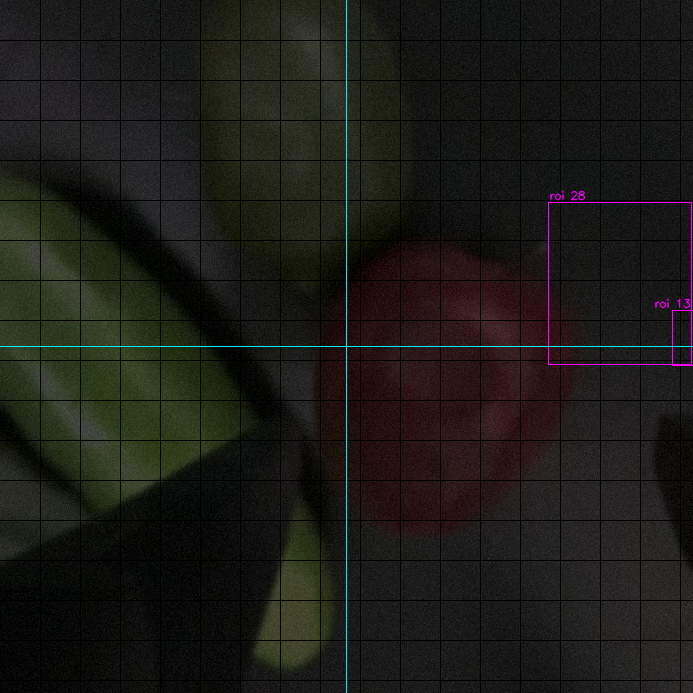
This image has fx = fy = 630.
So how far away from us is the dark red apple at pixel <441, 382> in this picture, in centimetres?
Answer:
15.1 cm
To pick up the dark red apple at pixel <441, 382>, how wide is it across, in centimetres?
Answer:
6.5 cm
